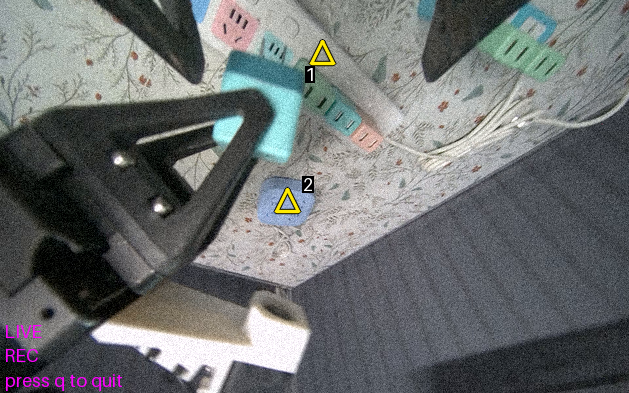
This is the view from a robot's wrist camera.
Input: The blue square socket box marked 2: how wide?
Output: 4.0in
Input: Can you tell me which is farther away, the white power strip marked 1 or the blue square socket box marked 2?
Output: The blue square socket box
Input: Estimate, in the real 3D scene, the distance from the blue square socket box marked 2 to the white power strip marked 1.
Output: 8.8in
